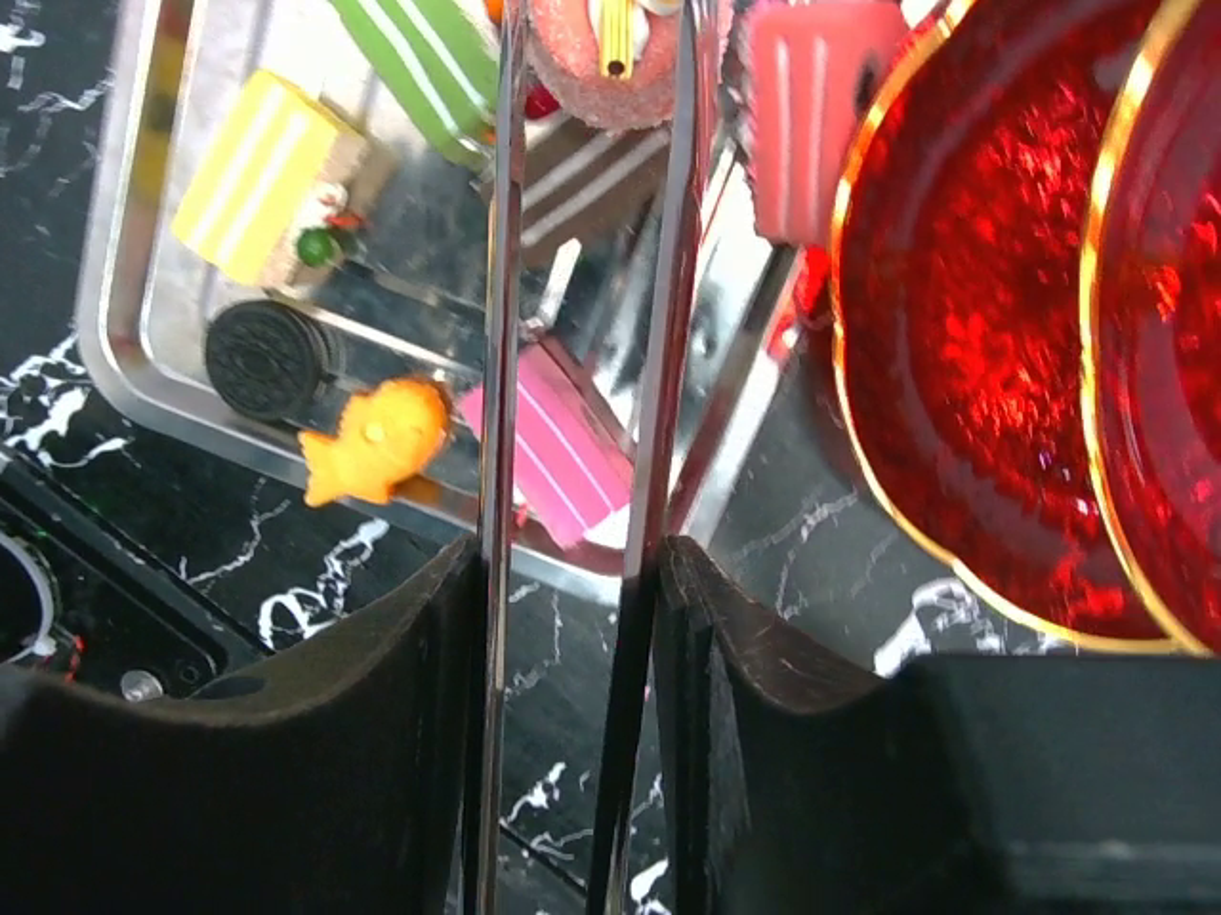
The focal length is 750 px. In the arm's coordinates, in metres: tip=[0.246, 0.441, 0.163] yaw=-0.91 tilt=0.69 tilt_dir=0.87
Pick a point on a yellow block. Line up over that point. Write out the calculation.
Yellow block: at (256, 176)
Spot straight below the gripper: (640, 434)
Gap right in the picture ≈ -0.126 m
Gap up in the picture ≈ 0.088 m
Picture right, in the arm's axes = (cos(yaw), sin(yaw)) = (cos(-0.91), sin(-0.91)) = (0.614, -0.790)
Picture up, in the arm's axes = (-sin(yaw), cos(yaw)) = (0.790, 0.614)
Move = gap right × picture right + gap up × picture up = -0.126 × (0.614, -0.790) + 0.088 × (0.790, 0.614) = (-0.008, 0.154) m
Target = tip + move = (0.246, 0.441) + (-0.008, 0.154) = (0.238, 0.595) m
Distance to move = √((-0.008)² + 0.154²) = 0.154 m
Lined up before moving (within 0.02 m)? 0.154 ≥ 0.02, so no
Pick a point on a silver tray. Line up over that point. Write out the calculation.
Silver tray: at (149, 296)
Spot straight below the gripper: (640, 434)
Gap right in the picture ≈ -0.194 m
Gap up in the picture ≈ 0.049 m
Picture right, in the arm's axes = (cos(yaw), sin(yaw)) = (cos(-0.91), sin(-0.91)) = (0.614, -0.790)
Picture up, in the arm's axes = (-sin(yaw), cos(yaw)) = (0.790, 0.614)
Move = gap right × picture right + gap up × picture up = -0.194 × (0.614, -0.790) + 0.049 × (0.790, 0.614) = (-0.080, 0.183) m
Target = tip + move = (0.246, 0.441) + (-0.080, 0.183) = (0.166, 0.624) m
Distance to move = √((-0.080)² + 0.183²) = 0.200 m
Lined up before moving (within 0.02 m)? 0.200 ≥ 0.02, so no
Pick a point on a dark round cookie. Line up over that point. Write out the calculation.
Dark round cookie: at (264, 351)
Spot straight below the gripper: (640, 434)
Gap right in the picture ≈ -0.139 m
Gap up in the picture ≈ 0.030 m
Picture right, in the arm's axes = (cos(yaw), sin(yaw)) = (cos(-0.91), sin(-0.91)) = (0.614, -0.790)
Picture up, in the arm's axes = (-sin(yaw), cos(yaw)) = (0.790, 0.614)
Move = gap right × picture right + gap up × picture up = -0.139 × (0.614, -0.790) + 0.030 × (0.790, 0.614) = (-0.062, 0.128) m
Target = tip + move = (0.246, 0.441) + (-0.062, 0.128) = (0.184, 0.569) m
Distance to move = √((-0.062)² + 0.128²) = 0.142 m
Lined up before moving (within 0.02 m)? 0.142 ≥ 0.02, so no
